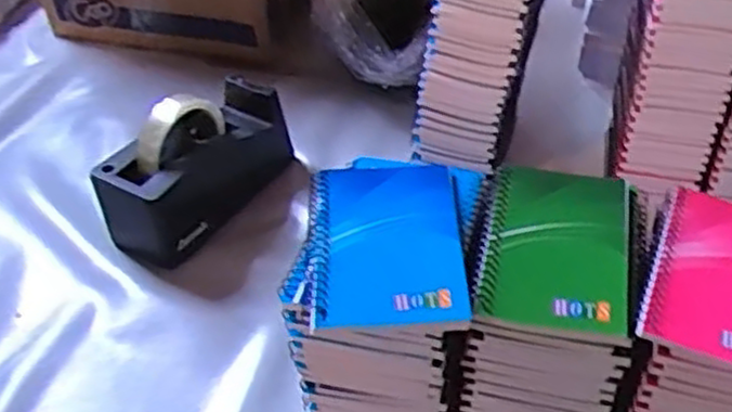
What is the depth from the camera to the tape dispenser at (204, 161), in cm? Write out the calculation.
Edge pixels: (111, 240), (275, 90)
True size across the view ≈ 21.8 cm
Apparent size = √((275 − 111)² + (240 − 90)²) = 222 px
Focal length ≈ 790 px
Depth = focal length × true size / apparent size = 790 × 21.8 / 222 = 77.6 cm
